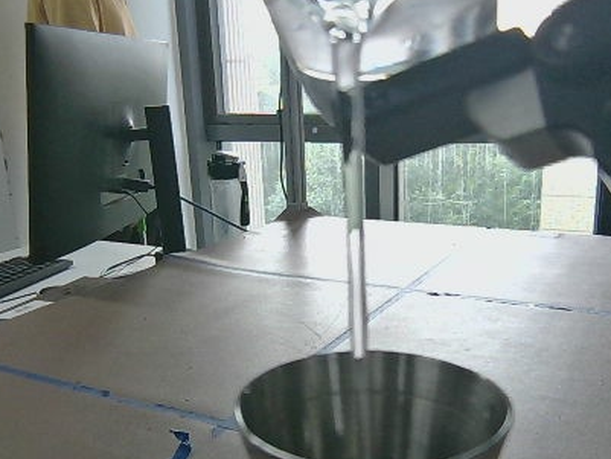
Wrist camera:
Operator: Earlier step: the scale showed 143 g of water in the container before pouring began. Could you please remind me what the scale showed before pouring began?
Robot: 143 g
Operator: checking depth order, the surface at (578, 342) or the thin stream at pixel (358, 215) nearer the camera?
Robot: thin stream at pixel (358, 215)
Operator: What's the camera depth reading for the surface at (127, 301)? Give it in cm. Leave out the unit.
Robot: 91
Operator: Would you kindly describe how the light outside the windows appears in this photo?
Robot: Very bright, partly overexposed.
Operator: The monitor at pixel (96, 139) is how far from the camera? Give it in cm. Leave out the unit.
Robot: 110
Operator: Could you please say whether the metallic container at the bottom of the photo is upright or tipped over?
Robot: It is upright, with its open rim facing up.
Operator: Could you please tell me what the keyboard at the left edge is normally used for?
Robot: It is normally used for typing text and commands into a computer.
